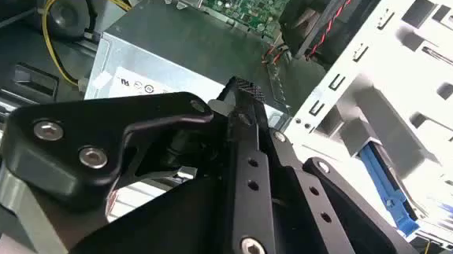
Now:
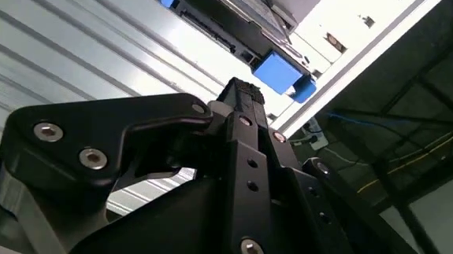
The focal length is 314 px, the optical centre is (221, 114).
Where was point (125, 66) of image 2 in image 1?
hidden
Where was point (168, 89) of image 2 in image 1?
hidden
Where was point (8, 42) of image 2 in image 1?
hidden
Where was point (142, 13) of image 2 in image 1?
hidden
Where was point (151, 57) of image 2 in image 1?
hidden
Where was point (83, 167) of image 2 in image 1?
on the gripper
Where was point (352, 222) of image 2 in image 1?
on the gripper
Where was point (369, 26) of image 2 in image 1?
out of view
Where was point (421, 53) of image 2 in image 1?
out of view
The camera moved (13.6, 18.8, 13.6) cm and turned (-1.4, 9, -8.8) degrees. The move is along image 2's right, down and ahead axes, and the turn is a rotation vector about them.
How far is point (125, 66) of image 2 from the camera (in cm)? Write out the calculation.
Same point in image 1: hidden, so can't triangulate
Estimated depth ≈ 37.1 cm
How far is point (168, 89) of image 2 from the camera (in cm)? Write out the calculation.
Same point in image 1: hidden, so can't triangulate
Estimated depth ≈ 38.9 cm
